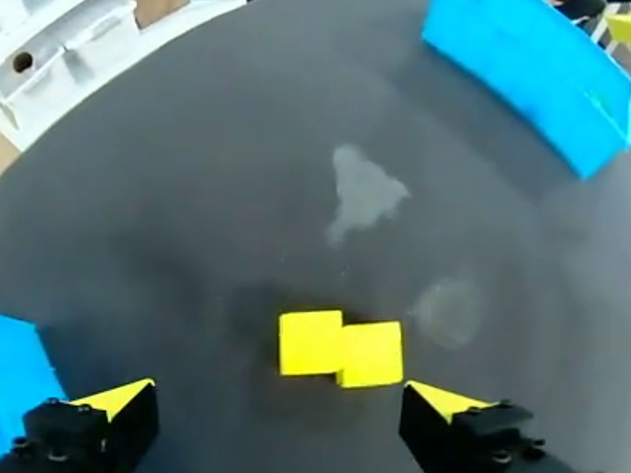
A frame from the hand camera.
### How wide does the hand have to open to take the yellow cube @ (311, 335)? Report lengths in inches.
1.2 inches.

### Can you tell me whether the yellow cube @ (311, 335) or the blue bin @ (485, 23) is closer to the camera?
The yellow cube.

